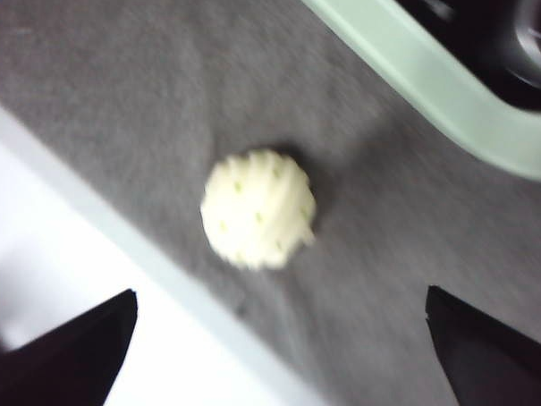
(1) How far off is the surface at 15,148 from the surface at 397,114?
Solution: 21.2 cm
(2) Quick one: the surface at 428,141 or the surface at 105,176, which is farther out from the camera?
Solution: the surface at 105,176
(3) closest to cam between the surface at 519,270 and the surface at 15,148?
Solution: the surface at 519,270
(4) Note to self: check how much farther the surface at 147,288 is from the camera than the surface at 397,114.
Solution: 5.0 cm
(5) Kindly provide the distance between the surface at 105,176 and the surface at 147,288.
Solution: 6.9 cm
(6) What is the Euclidean distance between the surface at 428,141 and the surface at 501,49?
Solution: 7.0 cm
(7) How far into the scene is the surface at 501,49, counting from the camera?
Solution: 12.3 cm
